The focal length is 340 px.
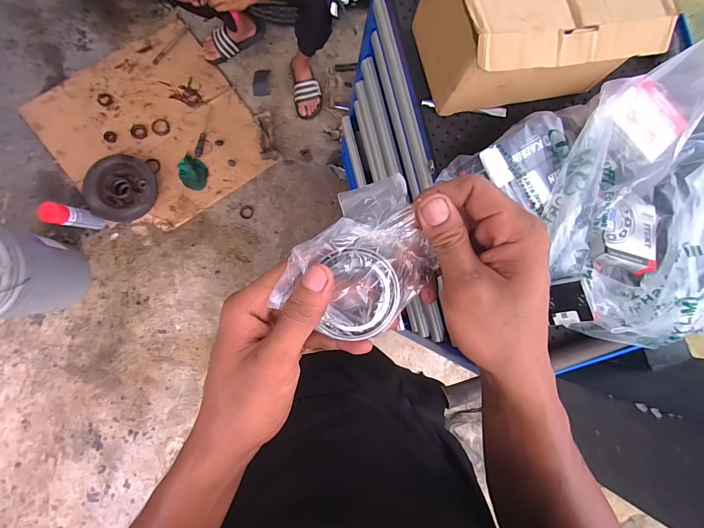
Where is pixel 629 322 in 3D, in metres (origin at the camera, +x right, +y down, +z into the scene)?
(0.357, 0.075, 0.443)

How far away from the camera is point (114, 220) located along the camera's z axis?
4.201 feet

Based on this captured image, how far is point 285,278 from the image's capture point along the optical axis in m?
0.22

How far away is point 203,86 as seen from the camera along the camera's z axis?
1380 mm

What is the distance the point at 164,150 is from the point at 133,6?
0.59 metres

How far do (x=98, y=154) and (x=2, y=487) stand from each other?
1.24 m

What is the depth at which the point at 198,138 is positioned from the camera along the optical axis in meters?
1.36

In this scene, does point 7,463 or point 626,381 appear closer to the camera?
point 626,381

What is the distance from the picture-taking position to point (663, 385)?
94.0 centimetres

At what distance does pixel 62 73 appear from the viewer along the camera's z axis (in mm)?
1313

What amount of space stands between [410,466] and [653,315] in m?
0.35

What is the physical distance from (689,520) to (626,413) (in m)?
0.23

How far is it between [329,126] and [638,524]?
2096mm

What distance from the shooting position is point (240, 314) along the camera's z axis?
0.691 feet

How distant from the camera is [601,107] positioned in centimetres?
43.5

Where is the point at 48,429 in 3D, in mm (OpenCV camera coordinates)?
(-1099, 600, 1247)

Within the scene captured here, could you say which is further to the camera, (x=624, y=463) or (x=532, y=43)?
(x=624, y=463)

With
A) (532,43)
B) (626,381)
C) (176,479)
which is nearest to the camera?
(176,479)

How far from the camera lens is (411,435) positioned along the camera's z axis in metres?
0.38

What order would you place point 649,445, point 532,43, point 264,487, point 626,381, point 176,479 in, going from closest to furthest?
point 176,479, point 264,487, point 532,43, point 649,445, point 626,381

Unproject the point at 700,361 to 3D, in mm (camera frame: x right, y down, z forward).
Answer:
(932, 261, 921)

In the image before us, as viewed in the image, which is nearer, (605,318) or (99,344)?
(605,318)

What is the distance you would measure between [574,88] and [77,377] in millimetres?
1674
